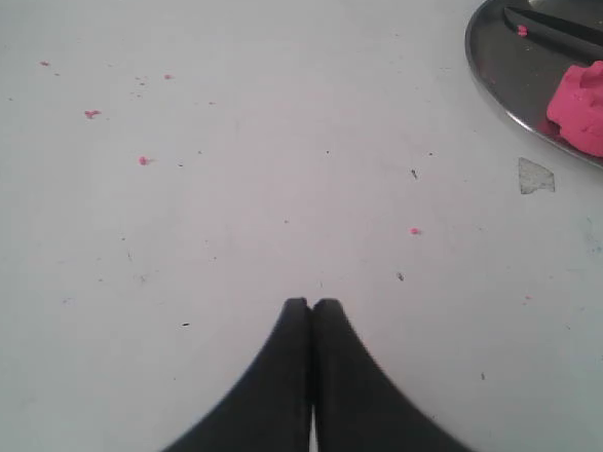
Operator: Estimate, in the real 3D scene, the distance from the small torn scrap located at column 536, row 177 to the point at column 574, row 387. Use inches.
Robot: about 5.2 in
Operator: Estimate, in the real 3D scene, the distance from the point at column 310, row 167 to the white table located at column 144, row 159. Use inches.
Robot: about 4.0 in
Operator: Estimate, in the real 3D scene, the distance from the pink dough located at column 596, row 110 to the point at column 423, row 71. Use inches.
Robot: about 4.8 in
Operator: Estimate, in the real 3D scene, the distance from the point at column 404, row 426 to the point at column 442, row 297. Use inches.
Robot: about 7.4 in
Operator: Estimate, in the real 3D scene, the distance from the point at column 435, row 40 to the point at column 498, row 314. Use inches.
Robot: about 9.8 in
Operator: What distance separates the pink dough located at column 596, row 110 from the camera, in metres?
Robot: about 0.298 m
